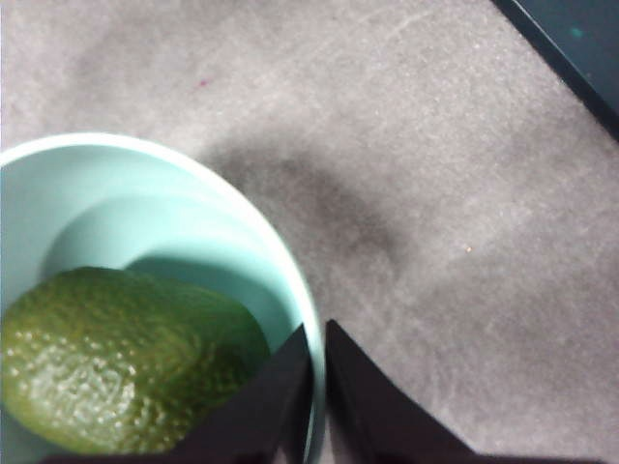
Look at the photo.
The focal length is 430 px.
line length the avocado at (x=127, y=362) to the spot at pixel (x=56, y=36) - 5.3 inches.
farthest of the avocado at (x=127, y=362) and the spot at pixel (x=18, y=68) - The spot at pixel (x=18, y=68).
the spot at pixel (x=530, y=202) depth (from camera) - 5.5 inches.
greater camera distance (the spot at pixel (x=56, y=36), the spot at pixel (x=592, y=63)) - The spot at pixel (x=56, y=36).
